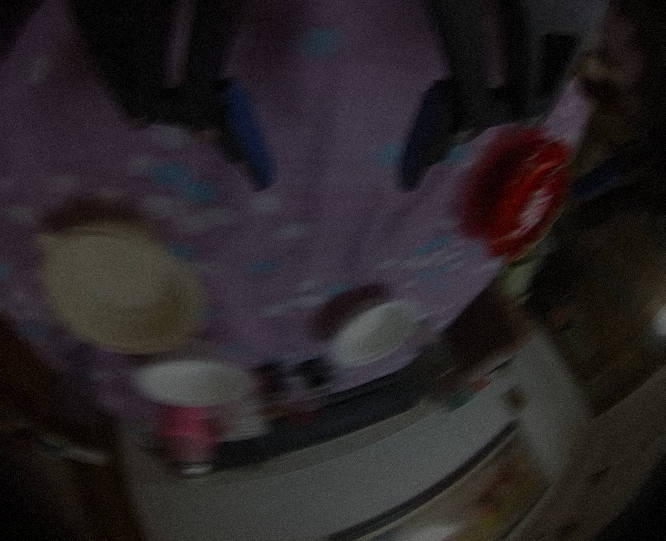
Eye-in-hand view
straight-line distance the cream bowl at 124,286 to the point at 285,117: 21.1 centimetres
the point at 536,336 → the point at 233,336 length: 362.3 centimetres
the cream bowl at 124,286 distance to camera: 18.1 centimetres
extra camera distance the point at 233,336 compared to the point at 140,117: 24.2 centimetres
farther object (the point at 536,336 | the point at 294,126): The point at 536,336
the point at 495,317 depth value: 122.6 centimetres
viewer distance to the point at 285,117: 15.2 centimetres
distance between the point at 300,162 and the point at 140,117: 13.2 centimetres
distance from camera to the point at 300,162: 18.0 centimetres
